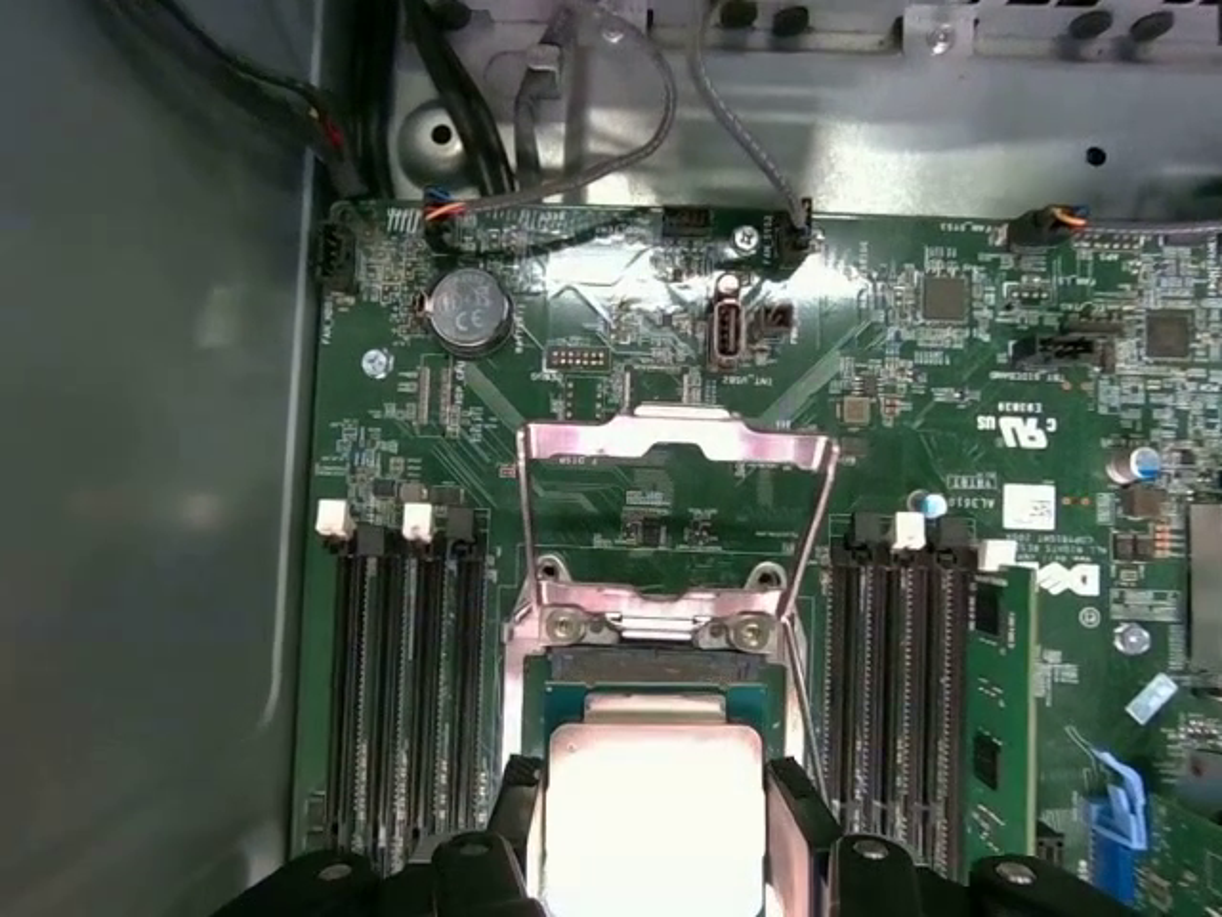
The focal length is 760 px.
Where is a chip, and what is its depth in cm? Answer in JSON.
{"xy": [1169, 325], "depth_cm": 19.4}
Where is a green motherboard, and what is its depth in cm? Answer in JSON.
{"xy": [1016, 392], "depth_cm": 19.4}
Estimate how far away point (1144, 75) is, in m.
0.21
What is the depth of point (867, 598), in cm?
18.8
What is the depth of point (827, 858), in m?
0.11
